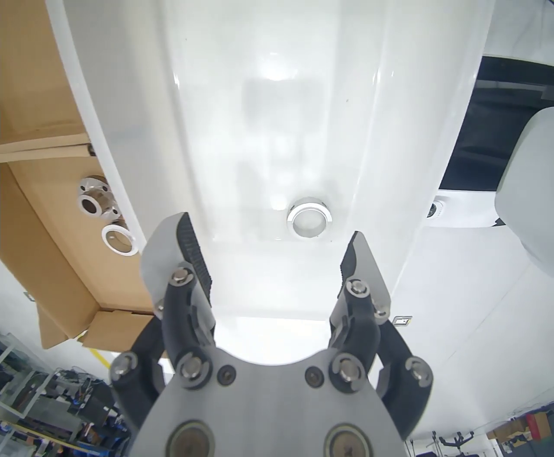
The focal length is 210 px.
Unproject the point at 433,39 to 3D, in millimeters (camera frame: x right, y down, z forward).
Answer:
(127, -149, 143)

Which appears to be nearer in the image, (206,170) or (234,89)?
(234,89)

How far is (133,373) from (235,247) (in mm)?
205

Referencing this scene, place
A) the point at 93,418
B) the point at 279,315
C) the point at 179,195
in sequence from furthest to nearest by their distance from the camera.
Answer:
the point at 93,418
the point at 279,315
the point at 179,195

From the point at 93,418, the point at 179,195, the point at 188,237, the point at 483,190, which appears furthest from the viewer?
the point at 93,418

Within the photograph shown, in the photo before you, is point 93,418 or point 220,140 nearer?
point 220,140

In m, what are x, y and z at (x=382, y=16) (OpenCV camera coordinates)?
(0.084, -0.160, 0.139)

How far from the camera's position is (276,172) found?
21.0cm

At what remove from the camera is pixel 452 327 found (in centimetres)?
146.1

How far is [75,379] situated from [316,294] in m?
4.081

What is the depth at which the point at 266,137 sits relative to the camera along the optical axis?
193 mm

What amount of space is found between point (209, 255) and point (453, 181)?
2.147 feet

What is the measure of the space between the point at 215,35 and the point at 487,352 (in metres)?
2.750

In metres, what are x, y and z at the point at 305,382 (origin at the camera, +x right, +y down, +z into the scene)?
(0.010, 0.042, 0.057)

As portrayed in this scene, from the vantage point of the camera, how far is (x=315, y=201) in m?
0.216

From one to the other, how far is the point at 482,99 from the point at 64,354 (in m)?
3.789

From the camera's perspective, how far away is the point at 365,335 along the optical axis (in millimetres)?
72

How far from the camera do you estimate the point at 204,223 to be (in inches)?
9.83

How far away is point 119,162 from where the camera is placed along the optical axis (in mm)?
127

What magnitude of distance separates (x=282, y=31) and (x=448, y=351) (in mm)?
2463

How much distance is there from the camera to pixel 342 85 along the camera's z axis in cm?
16.6

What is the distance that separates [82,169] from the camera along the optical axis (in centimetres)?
22.0

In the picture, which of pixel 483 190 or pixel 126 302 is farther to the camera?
pixel 483 190
